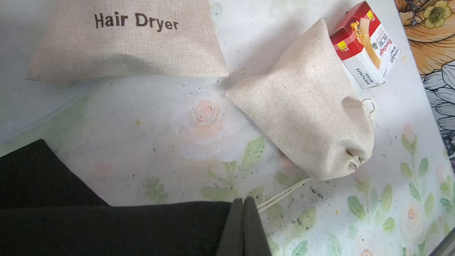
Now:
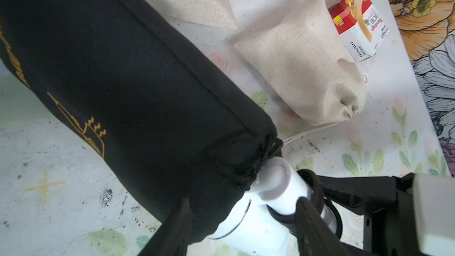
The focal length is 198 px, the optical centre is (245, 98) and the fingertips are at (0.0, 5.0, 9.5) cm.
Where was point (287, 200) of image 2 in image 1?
out of view
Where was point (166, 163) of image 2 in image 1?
out of view
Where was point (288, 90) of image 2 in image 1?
[287, 143]
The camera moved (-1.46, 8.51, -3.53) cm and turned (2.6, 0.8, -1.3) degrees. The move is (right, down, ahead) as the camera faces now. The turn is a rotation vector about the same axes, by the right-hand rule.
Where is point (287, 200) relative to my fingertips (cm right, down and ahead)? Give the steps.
Match in image 1: out of view, so can't triangulate
Estimated depth: about 14.6 cm
Right of the camera: about 3.1 cm
Down from the camera: about 7.0 cm
From the fingertips = (right, down, depth) - fingertips = (3.1, 7.0, 14.6) - (0.0, 5.0, 9.5) = (3.1, 2.0, 5.1) cm
Would the fingertips close on that exact spot? no
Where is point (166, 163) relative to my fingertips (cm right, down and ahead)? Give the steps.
Match in image 1: out of view, so can't triangulate
Estimated depth: about 14.2 cm
Right of the camera: about -5.7 cm
Down from the camera: about 4.3 cm
From the fingertips = (right, down, depth) - fingertips = (-5.7, 4.3, 14.2) - (0.0, 5.0, 9.5) = (-5.7, -0.7, 4.7) cm
Would the fingertips close on that exact spot? no
